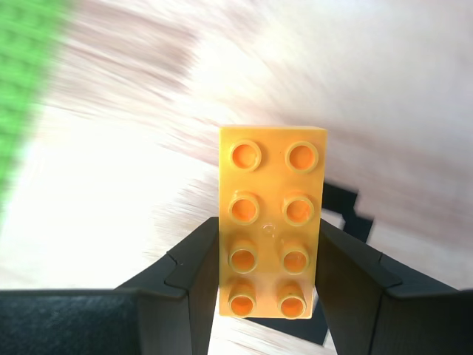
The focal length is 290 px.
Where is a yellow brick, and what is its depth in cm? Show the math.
Location: (271, 222)
Opposite edges: (219, 221), (319, 223)
Apparent size = sqrt((319 - 219)**2 + (223 - 221)**2) = 100 px
Actual size ~ 3.3 cm
Distance from the camera = focal length * actual size / apparent size = 290 * 3.3 / 100 = 9.6 cm
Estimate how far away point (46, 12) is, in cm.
19.6
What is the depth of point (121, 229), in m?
0.197
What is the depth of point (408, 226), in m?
0.185
